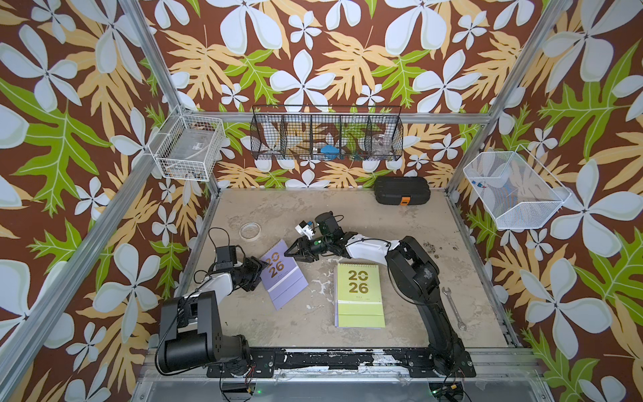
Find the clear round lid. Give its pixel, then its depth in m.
(250, 231), 1.075 m
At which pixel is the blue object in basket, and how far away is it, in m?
(329, 151), 0.959 m
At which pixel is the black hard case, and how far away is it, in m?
(396, 190), 1.169 m
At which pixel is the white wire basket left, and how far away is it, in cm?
(187, 148), 86.7 cm
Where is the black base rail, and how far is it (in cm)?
(420, 360), 75.9 cm
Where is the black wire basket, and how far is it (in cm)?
(294, 133), 101.4 cm
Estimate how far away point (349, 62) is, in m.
0.810
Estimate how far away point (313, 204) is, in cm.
117.8
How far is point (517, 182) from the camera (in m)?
0.836
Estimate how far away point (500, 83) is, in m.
0.873
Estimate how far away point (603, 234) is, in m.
0.572
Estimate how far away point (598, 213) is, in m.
0.584
